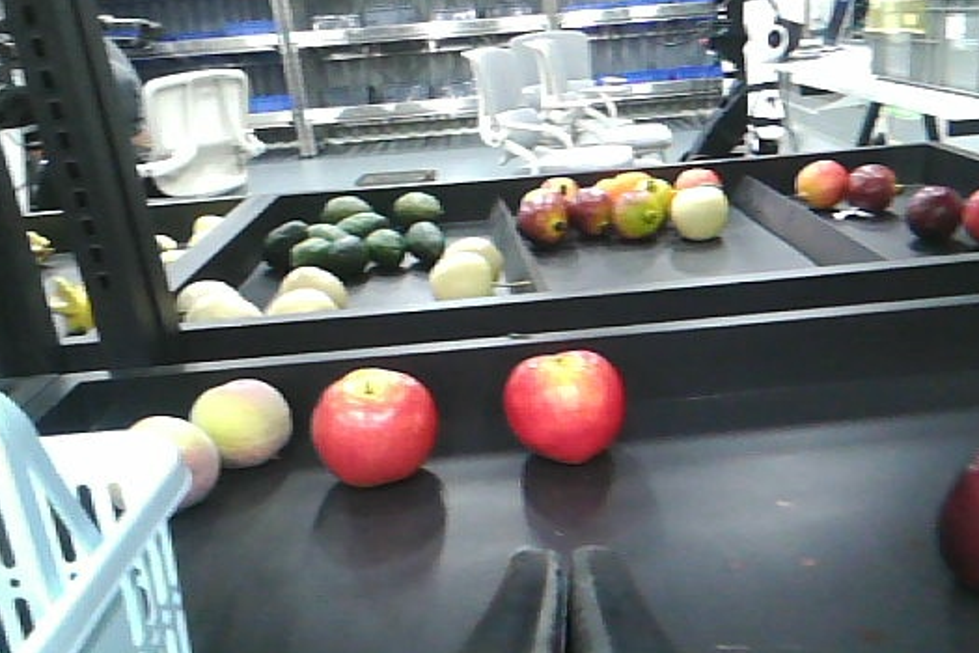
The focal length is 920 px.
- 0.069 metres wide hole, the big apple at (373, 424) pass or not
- no
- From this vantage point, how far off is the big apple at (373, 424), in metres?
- 0.708 metres
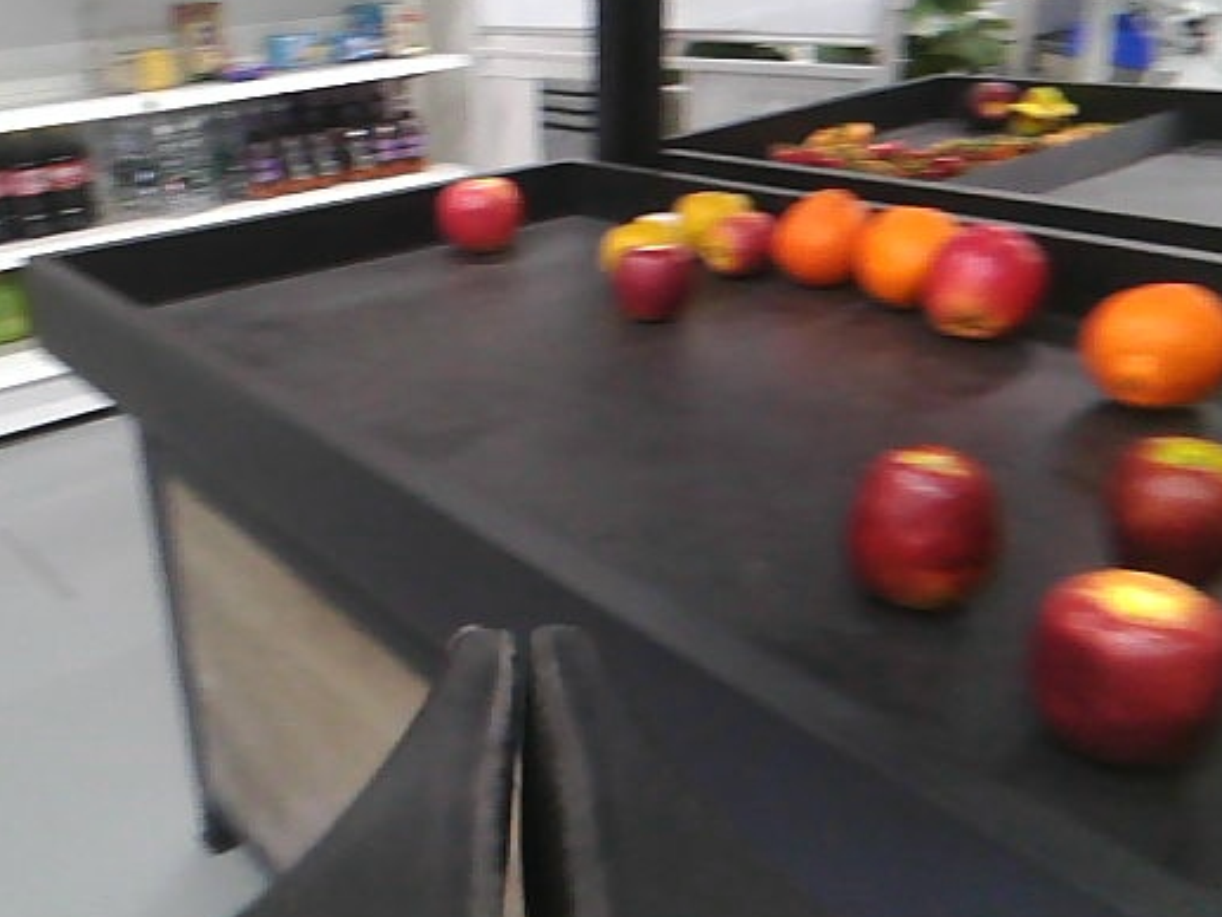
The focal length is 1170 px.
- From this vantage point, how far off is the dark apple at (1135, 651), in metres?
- 0.465 metres
